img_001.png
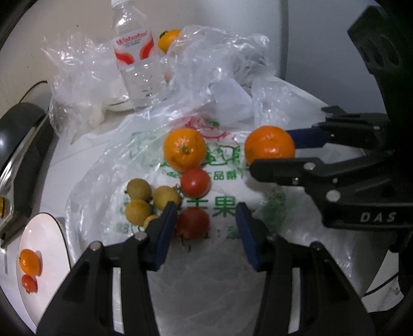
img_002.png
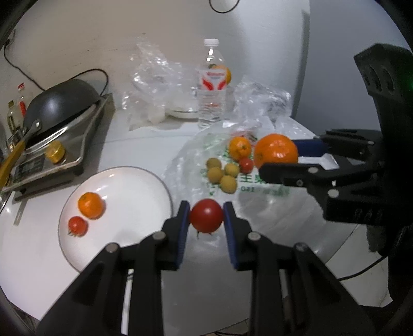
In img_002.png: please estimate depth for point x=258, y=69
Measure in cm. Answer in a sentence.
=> The camera is 63.4 cm from point x=258, y=69.
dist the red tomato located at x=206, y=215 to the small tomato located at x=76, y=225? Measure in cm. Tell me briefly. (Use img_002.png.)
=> Just about 18.3 cm.
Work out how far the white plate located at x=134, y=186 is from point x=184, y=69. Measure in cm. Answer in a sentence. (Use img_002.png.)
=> That's roughly 28.8 cm.
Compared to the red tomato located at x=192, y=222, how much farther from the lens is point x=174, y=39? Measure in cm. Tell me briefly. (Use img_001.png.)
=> Around 20.4 cm deeper.
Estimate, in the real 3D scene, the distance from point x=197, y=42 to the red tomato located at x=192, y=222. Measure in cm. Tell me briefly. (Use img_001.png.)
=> About 19.6 cm apart.
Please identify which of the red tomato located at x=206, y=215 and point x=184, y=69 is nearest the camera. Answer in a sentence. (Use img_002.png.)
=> The red tomato located at x=206, y=215 sits closer.
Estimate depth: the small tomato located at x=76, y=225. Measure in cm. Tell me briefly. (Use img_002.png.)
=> Close to 14.9 cm.
